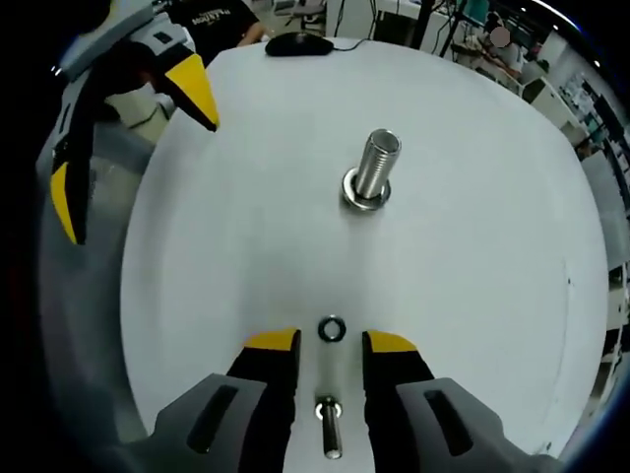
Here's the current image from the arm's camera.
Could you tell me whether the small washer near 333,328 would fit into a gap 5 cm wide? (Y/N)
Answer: Y
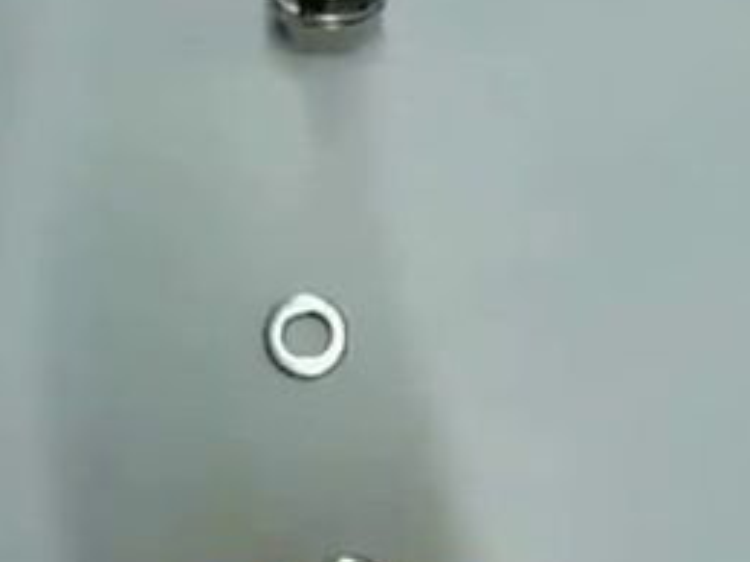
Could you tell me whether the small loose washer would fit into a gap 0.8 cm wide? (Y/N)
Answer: N
